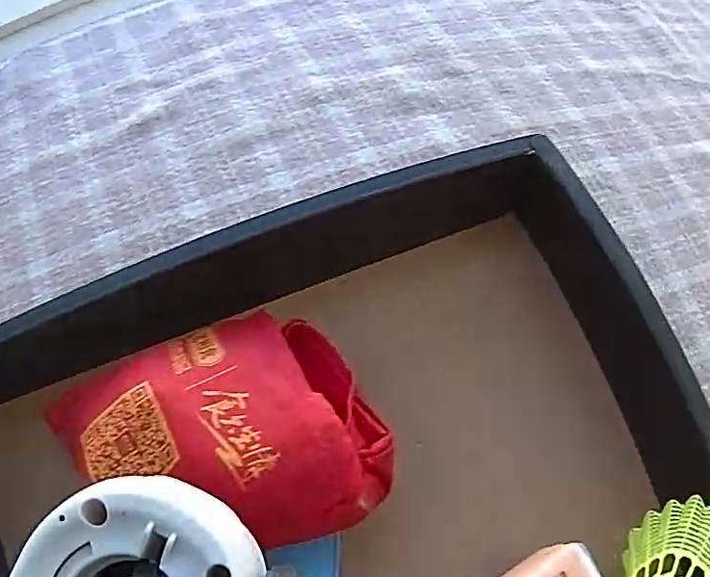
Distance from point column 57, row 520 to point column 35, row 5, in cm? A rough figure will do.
43 cm
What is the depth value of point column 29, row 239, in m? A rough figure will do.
0.29 m
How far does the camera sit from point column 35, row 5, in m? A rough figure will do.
0.38 m
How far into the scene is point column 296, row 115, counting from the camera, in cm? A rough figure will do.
33 cm
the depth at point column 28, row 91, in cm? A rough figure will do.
35 cm
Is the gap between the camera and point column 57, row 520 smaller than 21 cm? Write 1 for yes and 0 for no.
1
